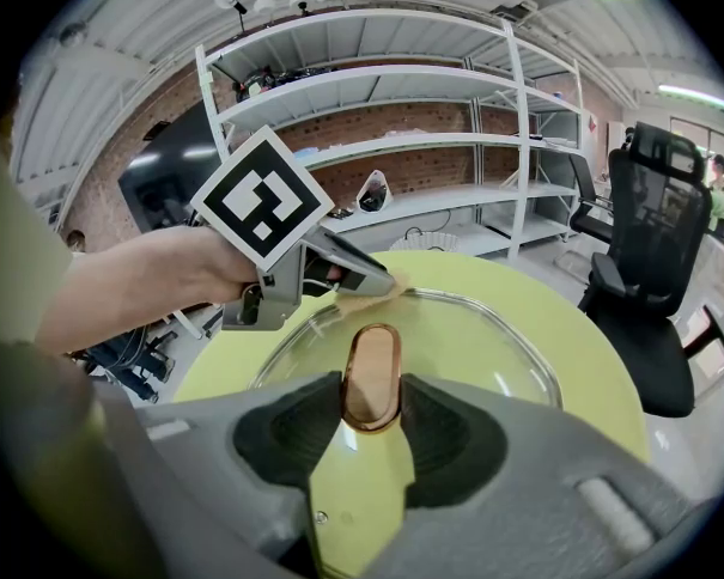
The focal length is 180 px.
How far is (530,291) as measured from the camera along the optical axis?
0.652ft

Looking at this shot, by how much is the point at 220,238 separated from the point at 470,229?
2.022 m

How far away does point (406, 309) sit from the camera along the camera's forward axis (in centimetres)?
23.6

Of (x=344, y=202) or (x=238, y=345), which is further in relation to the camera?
(x=344, y=202)

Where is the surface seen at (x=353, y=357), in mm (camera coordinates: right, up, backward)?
(-6, -46, -120)

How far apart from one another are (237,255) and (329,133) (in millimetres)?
1704

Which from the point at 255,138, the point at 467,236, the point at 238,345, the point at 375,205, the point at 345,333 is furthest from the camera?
the point at 467,236

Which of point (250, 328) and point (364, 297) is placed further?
point (364, 297)

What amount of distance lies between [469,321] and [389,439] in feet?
0.503

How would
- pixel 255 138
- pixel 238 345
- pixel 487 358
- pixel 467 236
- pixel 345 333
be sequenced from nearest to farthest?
pixel 255 138, pixel 487 358, pixel 345 333, pixel 238 345, pixel 467 236

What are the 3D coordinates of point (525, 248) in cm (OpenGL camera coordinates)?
(169.8, 42.5, -145.1)

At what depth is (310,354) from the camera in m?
0.218

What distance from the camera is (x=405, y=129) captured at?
1.252 m

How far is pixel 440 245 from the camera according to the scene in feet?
3.800

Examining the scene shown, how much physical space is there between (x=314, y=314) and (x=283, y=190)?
0.623ft

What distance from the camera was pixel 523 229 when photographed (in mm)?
1427

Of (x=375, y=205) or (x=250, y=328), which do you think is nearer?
(x=250, y=328)

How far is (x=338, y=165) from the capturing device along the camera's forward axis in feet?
4.574

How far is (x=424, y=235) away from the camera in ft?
3.903

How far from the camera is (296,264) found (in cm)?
12.4

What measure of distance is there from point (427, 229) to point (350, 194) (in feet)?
2.857

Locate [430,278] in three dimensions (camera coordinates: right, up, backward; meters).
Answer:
(0.109, 0.018, -0.278)

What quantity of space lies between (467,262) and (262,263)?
1.008ft
